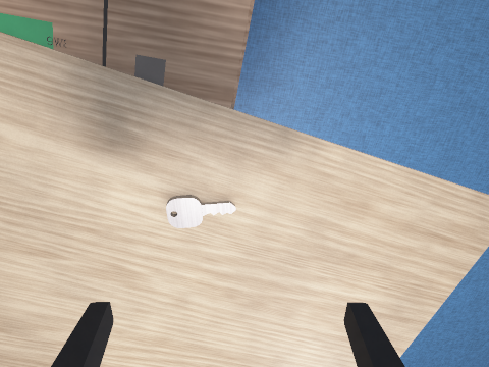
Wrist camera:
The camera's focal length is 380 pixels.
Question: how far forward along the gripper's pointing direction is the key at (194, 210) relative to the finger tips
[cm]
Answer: 8.9 centimeters from the fingertips.

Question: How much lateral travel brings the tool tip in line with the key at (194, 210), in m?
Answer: Should be 0.021 meters left.

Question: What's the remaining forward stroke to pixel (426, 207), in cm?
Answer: Approx. 9.9 centimeters.

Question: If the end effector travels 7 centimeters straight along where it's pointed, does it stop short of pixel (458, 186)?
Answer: yes

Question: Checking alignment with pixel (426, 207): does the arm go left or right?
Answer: Confirmed: right.

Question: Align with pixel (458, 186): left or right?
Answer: Should be right.

